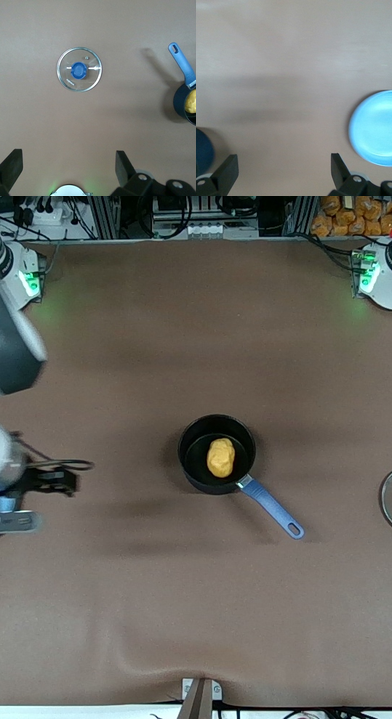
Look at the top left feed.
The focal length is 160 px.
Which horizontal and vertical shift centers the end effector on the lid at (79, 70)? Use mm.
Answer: right by 12, up by 130
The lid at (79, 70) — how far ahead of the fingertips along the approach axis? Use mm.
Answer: 406
